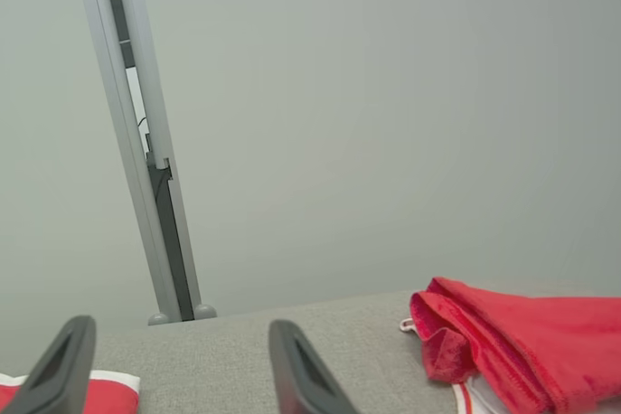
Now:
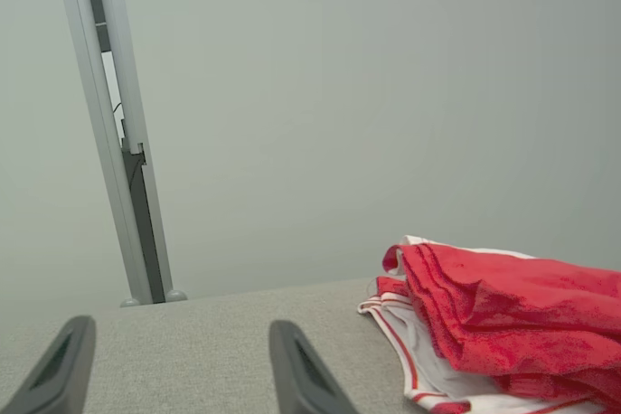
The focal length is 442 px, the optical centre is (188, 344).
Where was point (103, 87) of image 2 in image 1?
[127, 102]
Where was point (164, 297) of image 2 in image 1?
[193, 314]
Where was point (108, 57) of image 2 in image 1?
[132, 73]
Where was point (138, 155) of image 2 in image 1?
[164, 170]
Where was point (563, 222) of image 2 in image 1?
[609, 226]
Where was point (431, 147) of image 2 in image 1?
[466, 152]
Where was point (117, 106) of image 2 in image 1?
[141, 120]
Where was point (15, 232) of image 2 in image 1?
[44, 250]
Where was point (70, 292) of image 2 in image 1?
[98, 308]
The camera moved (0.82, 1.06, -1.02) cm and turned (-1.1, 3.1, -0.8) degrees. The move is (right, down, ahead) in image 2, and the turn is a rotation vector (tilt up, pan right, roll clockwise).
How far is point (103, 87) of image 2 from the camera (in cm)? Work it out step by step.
Same point in image 1: (127, 102)
Lens distortion: small
With the camera's turn undone = (127, 102) rotated by (1.1, -3.1, 0.8) degrees = (105, 88)
Parallax in x = 105 - 103 = 2 px, too small to triangulate
Estimated depth ≈ 67.3 cm
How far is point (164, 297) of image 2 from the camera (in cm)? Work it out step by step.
Same point in image 1: (193, 314)
Lens distortion: small
With the camera's turn undone = (193, 314) rotated by (1.1, -3.1, 0.8) degrees = (170, 305)
Parallax in y = 305 - 297 = 8 px, too small to triangulate
Estimated depth ≈ 86.2 cm
